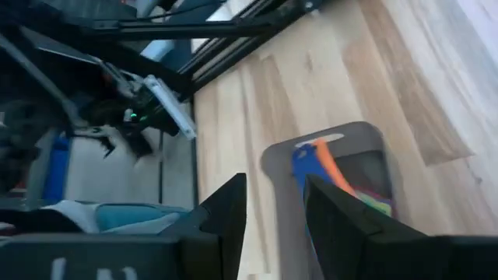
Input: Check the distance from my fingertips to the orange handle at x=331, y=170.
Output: 16.4 cm.
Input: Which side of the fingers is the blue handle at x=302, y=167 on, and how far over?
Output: Right 4.6 cm.
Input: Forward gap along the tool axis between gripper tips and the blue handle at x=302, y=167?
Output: 16.3 cm.
